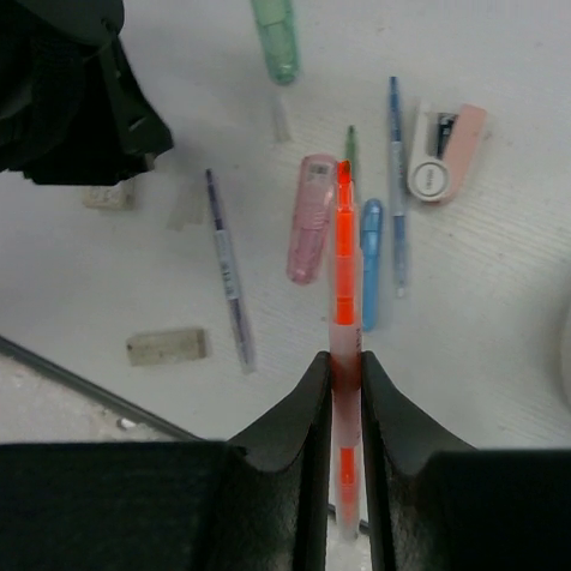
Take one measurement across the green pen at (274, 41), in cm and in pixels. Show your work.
True span ≈ 2.4 cm
Endpoints: (261, 43), (296, 38)
Span in the image = √((296 - 261)² + (43 - 38)²) = 35 px
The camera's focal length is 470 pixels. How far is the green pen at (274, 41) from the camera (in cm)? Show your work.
Depth = focal length × true span / span in the image = 470 × 2.4 / 35 = 32.2 cm
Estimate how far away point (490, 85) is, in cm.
30.4
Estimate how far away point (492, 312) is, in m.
0.305
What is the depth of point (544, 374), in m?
0.301
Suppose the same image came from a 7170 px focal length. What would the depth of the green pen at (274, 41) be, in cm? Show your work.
Depth = focal length × true span / span in the image = 7170 × 2.4 / 35 = 491.7 cm
